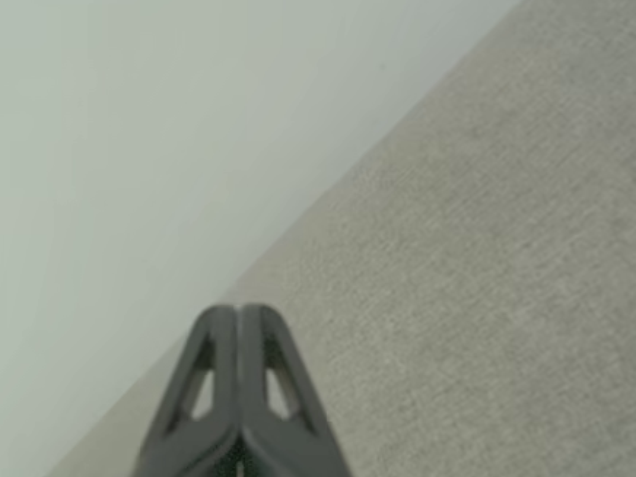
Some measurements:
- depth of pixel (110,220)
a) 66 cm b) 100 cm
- a
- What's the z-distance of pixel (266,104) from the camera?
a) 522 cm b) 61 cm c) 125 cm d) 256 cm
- b
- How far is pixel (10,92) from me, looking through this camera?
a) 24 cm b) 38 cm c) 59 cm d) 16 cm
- c
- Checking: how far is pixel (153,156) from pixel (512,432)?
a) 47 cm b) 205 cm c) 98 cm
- a
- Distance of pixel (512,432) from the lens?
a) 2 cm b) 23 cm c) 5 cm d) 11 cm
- b
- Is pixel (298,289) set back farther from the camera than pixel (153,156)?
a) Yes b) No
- b
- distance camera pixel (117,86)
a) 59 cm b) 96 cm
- a
